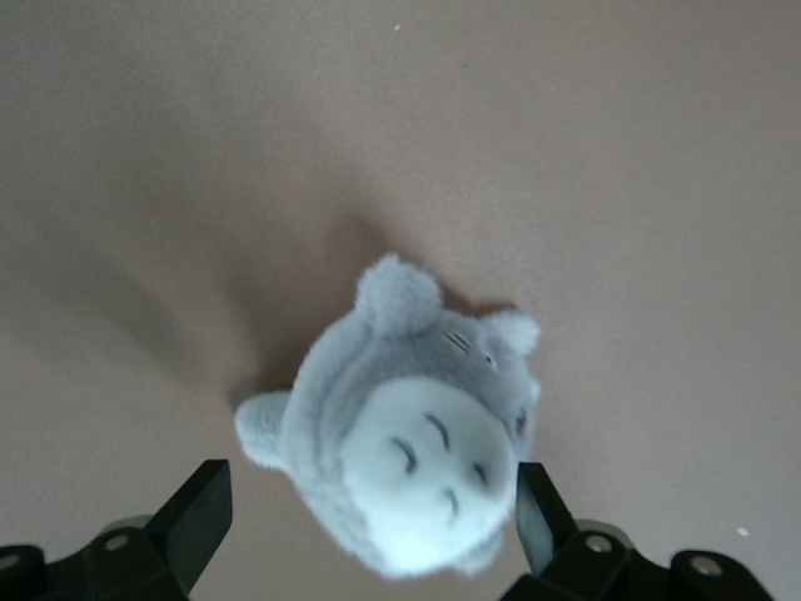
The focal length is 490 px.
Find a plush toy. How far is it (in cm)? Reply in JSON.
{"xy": [402, 428], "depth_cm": 13.9}
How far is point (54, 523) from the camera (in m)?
0.201
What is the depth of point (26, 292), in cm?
16.9
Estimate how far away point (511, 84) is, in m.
0.167
